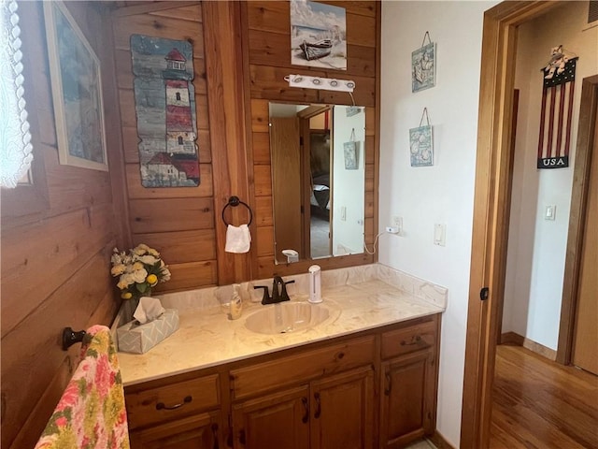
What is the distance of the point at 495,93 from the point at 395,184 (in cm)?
72

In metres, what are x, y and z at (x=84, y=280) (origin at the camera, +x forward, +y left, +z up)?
(1.06, 0.72, -0.19)

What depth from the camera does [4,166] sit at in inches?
22.5

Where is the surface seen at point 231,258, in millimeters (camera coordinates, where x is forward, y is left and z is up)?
(1793, 385, -194)

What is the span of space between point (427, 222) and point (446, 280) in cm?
32

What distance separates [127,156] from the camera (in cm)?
156

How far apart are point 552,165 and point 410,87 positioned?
1.47 metres

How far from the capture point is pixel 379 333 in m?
1.57

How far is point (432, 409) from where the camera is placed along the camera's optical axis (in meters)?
1.76

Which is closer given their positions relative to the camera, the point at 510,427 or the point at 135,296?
the point at 135,296

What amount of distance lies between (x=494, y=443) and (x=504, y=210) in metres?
1.36

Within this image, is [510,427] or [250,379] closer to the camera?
[250,379]

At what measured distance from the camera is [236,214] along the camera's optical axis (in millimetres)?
1771

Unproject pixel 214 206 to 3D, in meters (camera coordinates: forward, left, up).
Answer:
(1.73, 0.46, 0.10)

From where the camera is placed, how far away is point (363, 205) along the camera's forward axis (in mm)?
2088

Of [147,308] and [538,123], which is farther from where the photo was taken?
[538,123]

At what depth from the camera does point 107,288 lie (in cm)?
136

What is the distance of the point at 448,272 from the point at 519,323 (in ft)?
5.50

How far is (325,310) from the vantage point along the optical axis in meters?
1.75

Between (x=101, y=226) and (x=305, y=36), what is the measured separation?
1.46m

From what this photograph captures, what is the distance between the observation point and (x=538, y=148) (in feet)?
8.14

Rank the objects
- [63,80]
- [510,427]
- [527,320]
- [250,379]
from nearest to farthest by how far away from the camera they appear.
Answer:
[63,80]
[250,379]
[510,427]
[527,320]

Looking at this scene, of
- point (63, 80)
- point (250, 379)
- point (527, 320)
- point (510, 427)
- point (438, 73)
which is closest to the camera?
point (63, 80)
